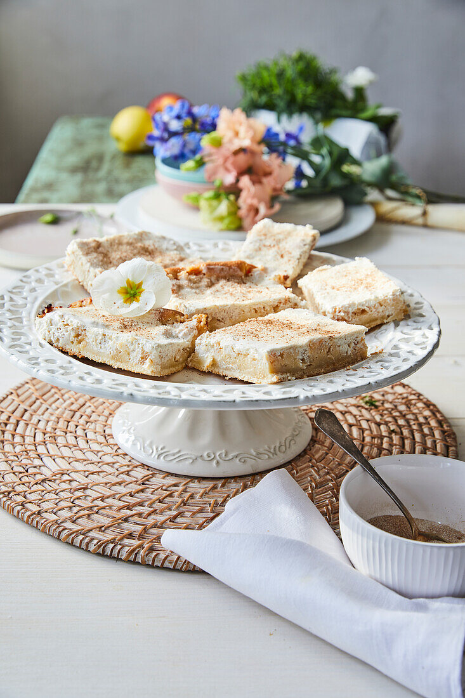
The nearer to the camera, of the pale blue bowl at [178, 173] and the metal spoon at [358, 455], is the metal spoon.
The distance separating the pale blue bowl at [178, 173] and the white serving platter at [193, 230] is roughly 7.9 cm.
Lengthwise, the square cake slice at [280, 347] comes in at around 11.8 cm.
